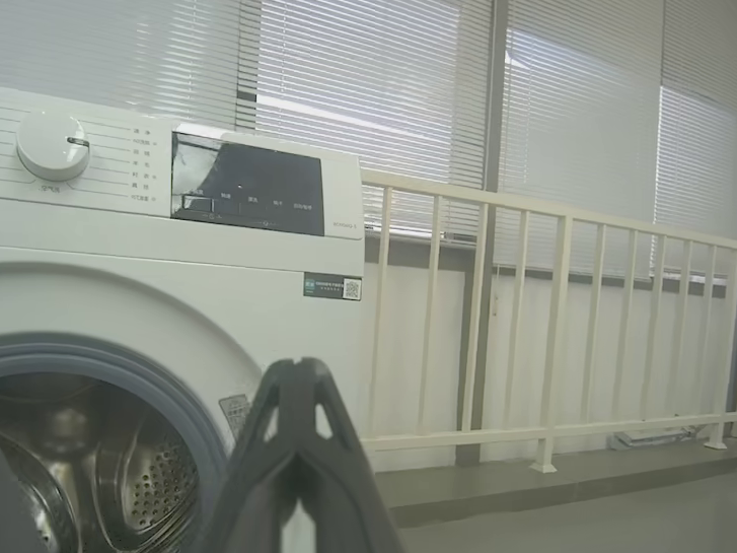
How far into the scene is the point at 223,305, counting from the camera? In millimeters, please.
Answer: I'd estimate 455 millimeters.
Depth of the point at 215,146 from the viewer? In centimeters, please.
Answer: Looks like 47.3 centimeters.
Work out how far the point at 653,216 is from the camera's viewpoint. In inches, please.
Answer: I'd say 87.5 inches.
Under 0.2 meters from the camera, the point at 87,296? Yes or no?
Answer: No
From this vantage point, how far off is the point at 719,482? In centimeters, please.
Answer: About 191.1 centimeters from the camera.
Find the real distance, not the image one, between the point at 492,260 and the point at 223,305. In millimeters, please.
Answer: It's about 1378 millimeters.
